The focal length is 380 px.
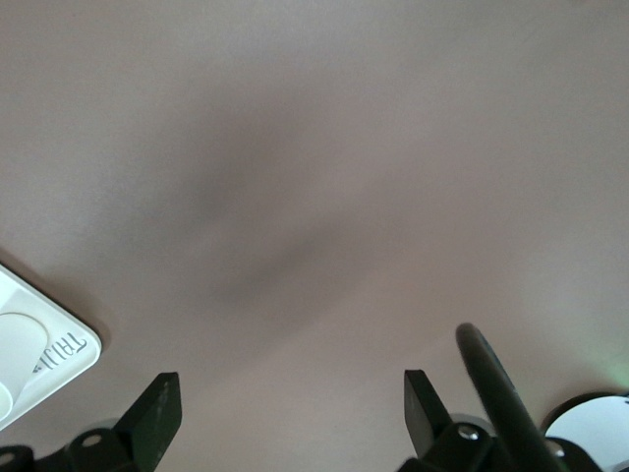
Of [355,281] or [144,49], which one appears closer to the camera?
[144,49]

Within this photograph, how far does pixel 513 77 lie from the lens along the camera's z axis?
0.330 meters

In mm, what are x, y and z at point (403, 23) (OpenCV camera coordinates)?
(70, -172, 303)

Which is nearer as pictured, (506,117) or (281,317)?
(506,117)

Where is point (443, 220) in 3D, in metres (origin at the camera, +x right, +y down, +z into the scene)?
(0.130, -0.017, 0.389)

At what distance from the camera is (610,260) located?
431 mm

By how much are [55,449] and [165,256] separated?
341 millimetres

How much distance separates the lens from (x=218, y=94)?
315mm

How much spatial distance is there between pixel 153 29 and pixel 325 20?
5.24 inches

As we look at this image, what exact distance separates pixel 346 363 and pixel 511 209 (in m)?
0.257

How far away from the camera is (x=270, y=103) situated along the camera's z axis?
322 millimetres

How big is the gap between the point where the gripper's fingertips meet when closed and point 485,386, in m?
0.084

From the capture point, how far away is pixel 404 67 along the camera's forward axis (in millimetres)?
319

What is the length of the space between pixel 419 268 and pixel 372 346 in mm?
116

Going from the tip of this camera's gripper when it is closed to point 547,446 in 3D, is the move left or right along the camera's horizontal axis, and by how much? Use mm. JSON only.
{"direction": "right", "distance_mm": 67}

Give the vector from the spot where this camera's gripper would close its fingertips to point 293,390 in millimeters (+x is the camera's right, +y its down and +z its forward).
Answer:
(-19, 134, 316)

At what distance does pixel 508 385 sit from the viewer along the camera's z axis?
0.104 meters

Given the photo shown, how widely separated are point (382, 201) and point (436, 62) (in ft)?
0.425

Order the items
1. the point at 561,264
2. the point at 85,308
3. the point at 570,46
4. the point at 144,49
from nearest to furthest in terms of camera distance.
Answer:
1. the point at 144,49
2. the point at 570,46
3. the point at 85,308
4. the point at 561,264

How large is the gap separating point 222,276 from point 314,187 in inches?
5.29

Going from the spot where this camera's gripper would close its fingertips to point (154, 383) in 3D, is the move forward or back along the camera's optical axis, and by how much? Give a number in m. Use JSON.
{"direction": "back", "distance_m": 0.028}

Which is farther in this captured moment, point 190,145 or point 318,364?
point 318,364

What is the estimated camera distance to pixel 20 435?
474 mm

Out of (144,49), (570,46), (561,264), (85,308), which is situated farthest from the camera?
(561,264)

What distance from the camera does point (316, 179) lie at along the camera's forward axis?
0.356 metres

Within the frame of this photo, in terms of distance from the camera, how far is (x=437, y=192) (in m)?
0.374

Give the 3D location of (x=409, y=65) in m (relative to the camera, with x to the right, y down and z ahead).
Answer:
(0.078, -0.145, 0.318)
